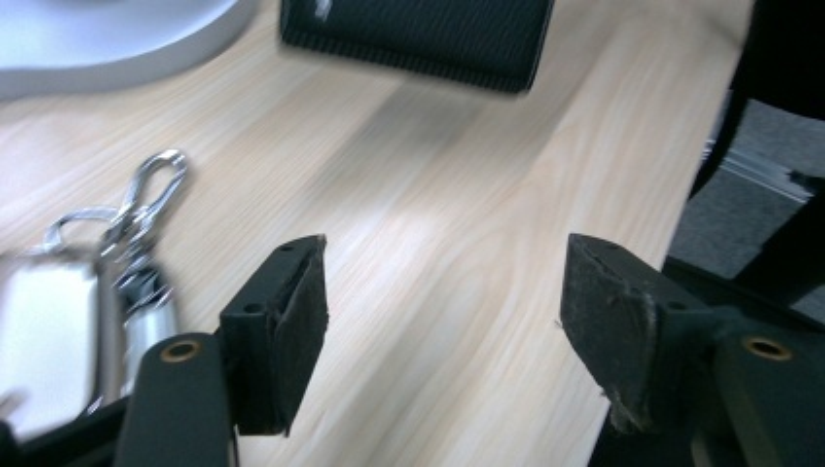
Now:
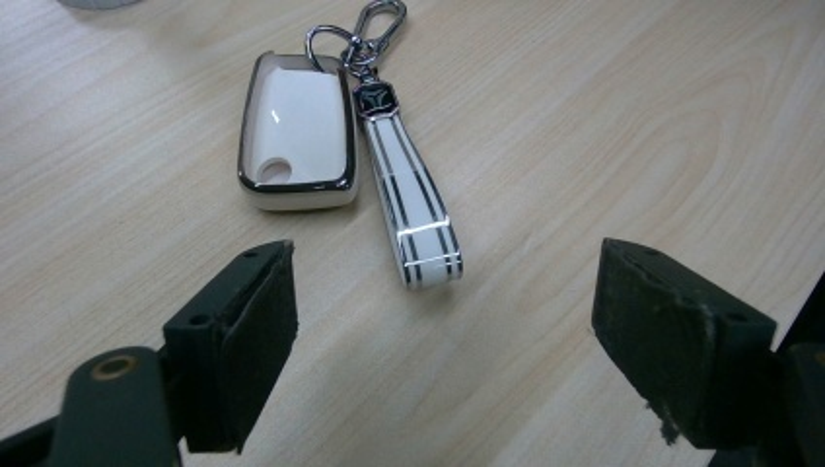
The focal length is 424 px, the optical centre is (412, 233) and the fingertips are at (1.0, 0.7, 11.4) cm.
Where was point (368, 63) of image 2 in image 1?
[140, 238]
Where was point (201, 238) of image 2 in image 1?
out of view
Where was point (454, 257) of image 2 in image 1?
out of view
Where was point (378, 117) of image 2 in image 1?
[143, 312]
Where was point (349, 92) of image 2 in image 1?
[104, 288]
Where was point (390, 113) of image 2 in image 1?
[158, 303]
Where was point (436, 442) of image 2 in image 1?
out of view
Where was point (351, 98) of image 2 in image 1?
[109, 293]
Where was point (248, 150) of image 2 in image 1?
out of view
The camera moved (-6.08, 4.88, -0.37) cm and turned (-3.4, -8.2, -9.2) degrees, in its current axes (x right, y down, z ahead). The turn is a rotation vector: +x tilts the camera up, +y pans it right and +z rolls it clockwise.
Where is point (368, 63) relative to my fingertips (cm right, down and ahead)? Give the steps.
Match in image 1: (140, 238)
Lens distortion: small
Corrected for the turn = (140, 238) rotated by (3.4, 8.2, 9.2) degrees = (222, 178)
Disparity in x = 222 − 368 = -146 px
Pixels from centre = 222 − 412 = -190 px
Depth = (focal length × move right − pixels from centre × move ahead) ÷ disparity = (424 × (-6.08) − (-190) × (-0.37)) ÷ (-146) = (-2577.92 − 70.3) ÷ (-146) = -2648.22 ÷ (-146) = 18.1 cm
Right of the camera = (x − centre x) × depth ÷ focal length = (368 − 412) × 18.1 ÷ 424 = -1.9 cm
Down from the camera = (y − centre y) × depth ÷ focal length = (63 − 233) × 18.1 ÷ 424 = -7.3 cm
From the fingertips = (right, down, depth) − fingertips = (-1.9, -7.3, 18.1) − (1.0, 0.7, 11.4) = (-2.9, -8.0, 6.7) cm
Would closing now pinch that exact spot? no
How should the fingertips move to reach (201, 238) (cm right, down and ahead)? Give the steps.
Match in image 1: out of view, so can't triangulate
Depth by eye ≈ 14.6 cm
Right of the camera = (x − centre x) × depth ÷ focal length = (201 − 412) × 14.6 ÷ 424 = -7.3 cm
Down from the camera = (y − centre y) × depth ÷ focal length = (238 − 233) × 14.6 ÷ 424 = 0.2 cm
From the fingertips = (right, down, depth) − fingertips = (-7.3, 0.2, 14.6) − (1.0, 0.7, 11.4) = (-8.3, -0.5, 3.2) cm
Would closing now pinch that exact spot? no
